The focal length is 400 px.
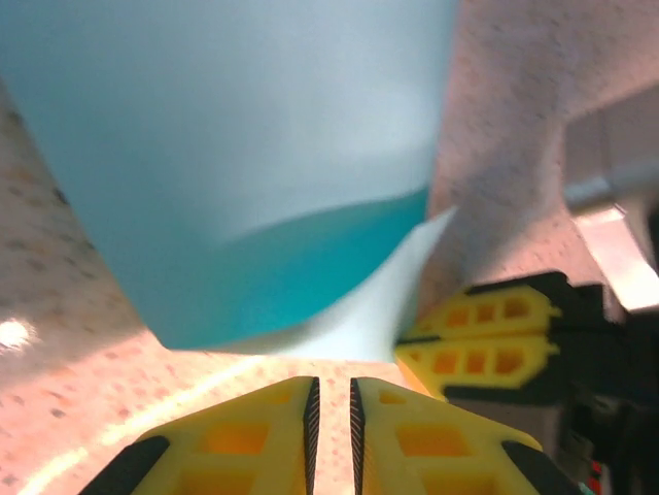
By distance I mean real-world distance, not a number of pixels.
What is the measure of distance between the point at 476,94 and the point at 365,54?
0.052m

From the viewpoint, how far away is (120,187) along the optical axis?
3.16 inches

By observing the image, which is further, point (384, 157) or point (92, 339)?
point (384, 157)

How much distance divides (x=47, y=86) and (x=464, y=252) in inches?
6.05

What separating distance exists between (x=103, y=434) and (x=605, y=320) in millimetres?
150

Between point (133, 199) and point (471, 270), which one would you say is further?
point (471, 270)

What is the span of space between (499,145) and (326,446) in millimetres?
144

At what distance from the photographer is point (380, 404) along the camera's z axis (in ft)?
0.241

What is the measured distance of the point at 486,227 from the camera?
0.577ft

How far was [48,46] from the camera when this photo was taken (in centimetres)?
6.5

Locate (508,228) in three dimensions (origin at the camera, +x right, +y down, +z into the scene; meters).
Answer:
(0.084, -0.009, 0.188)

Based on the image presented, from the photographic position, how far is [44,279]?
0.260 ft

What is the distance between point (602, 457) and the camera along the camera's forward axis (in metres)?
0.128

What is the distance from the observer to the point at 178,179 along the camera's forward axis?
0.284ft

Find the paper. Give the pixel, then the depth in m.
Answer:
(256,155), 0.095 m

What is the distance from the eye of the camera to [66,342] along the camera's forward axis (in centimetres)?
8.7

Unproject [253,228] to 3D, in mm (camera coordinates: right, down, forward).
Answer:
(-19, -5, 103)

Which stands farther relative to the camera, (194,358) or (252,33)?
(194,358)
